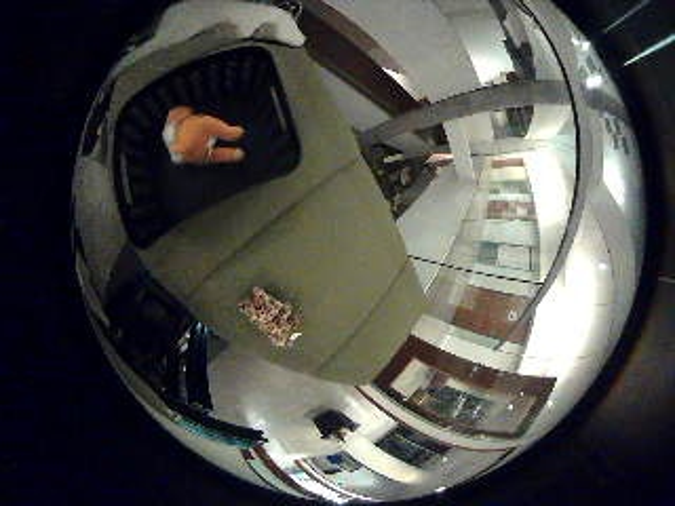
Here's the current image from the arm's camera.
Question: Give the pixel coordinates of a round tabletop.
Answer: Not in the image

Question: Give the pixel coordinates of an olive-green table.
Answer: (x=315, y=264)

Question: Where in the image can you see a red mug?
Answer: Red mug not visible

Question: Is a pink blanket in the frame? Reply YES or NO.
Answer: NO

